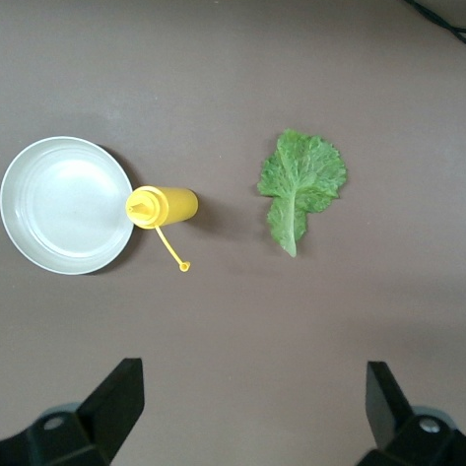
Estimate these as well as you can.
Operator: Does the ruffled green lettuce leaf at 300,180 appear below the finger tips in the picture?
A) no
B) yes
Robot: A
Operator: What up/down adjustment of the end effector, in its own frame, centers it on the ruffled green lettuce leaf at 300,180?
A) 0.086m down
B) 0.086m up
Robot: B
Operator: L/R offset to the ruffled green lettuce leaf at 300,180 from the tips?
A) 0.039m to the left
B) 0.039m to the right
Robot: B
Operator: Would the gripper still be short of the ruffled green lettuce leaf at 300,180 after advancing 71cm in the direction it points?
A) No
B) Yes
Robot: A
